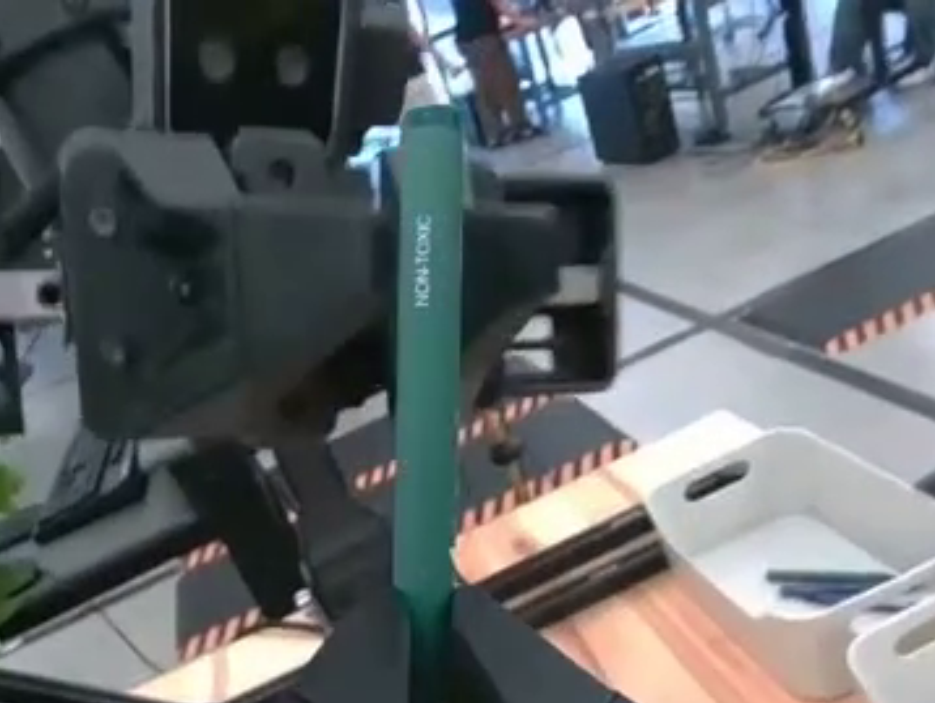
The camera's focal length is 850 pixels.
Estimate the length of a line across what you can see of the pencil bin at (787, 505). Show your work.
Real span ≈ 15.6 cm
Edges: (721, 621), (873, 466)
Apparent span = √((873 − 721)² + (621 − 466)²) = 217 px
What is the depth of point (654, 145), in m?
4.954
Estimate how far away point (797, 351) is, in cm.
261.6
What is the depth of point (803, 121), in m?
4.325
